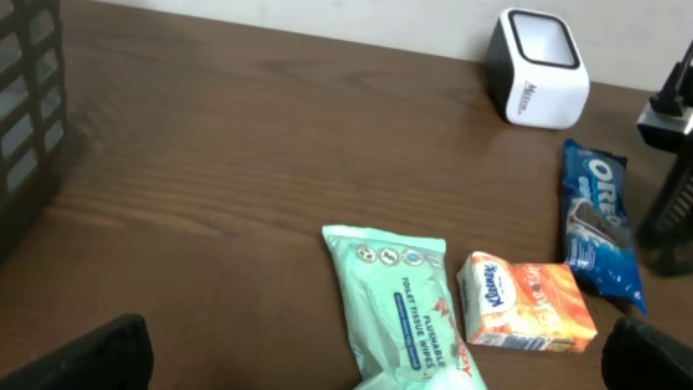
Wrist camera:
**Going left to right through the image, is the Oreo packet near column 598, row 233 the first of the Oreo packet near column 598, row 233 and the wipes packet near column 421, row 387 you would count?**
no

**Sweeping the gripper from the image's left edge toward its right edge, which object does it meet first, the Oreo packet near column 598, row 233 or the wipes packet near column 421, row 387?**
the wipes packet

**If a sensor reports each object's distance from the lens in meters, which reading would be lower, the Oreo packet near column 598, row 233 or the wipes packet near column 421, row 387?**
the wipes packet

